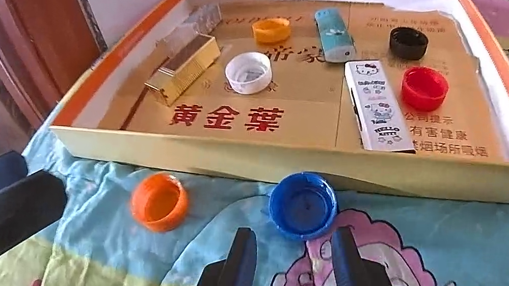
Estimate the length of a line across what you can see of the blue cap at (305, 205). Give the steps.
Real span ≈ 3.1 cm
Edge pixels: (269, 215), (336, 198)
Span in the image = √((336 - 269)² + (215 - 198)²) = 69 px
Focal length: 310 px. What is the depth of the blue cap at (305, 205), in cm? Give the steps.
Distance from the camera = focal length × real span / span in the image = 310 × 3.1 / 69 = 13.9 cm
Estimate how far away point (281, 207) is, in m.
0.144
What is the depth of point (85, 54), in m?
0.292
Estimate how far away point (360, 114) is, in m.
0.171
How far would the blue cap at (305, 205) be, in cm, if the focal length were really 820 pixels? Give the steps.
Distance from the camera = focal length × real span / span in the image = 820 × 3.1 / 69 = 36.8 cm
